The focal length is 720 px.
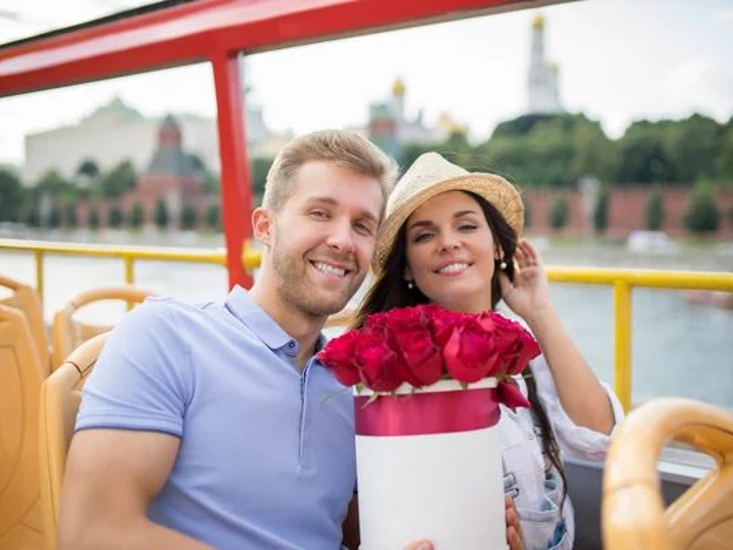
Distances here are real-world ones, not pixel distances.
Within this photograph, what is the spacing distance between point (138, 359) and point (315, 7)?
5.71ft

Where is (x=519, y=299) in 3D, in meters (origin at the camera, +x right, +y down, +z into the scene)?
(0.36, 0.06, 1.68)

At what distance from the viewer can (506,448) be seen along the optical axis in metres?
1.43

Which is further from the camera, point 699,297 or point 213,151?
point 699,297

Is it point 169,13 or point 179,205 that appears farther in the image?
point 179,205

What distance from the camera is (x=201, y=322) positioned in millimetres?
1221

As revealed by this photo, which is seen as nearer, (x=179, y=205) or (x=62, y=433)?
(x=62, y=433)

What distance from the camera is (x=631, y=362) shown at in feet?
6.74

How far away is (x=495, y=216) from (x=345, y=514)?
781 millimetres

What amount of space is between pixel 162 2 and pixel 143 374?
2.33m

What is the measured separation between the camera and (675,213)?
5579 centimetres

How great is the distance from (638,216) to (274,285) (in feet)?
191

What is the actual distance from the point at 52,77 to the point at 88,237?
63.2m

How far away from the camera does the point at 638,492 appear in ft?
1.95

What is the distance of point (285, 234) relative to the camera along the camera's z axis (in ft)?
4.37

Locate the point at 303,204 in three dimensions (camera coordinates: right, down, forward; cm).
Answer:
(-12, -13, 132)

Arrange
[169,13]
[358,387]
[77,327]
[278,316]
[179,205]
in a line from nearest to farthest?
[358,387] < [278,316] < [77,327] < [169,13] < [179,205]

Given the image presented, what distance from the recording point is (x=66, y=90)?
3.82m

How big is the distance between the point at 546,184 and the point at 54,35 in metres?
59.2

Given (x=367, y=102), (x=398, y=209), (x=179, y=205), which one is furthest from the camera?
(x=367, y=102)

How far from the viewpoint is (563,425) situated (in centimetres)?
152

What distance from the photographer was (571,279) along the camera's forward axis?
2.16 m

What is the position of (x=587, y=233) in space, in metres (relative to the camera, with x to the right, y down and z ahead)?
(17.77, -3.36, 57.51)
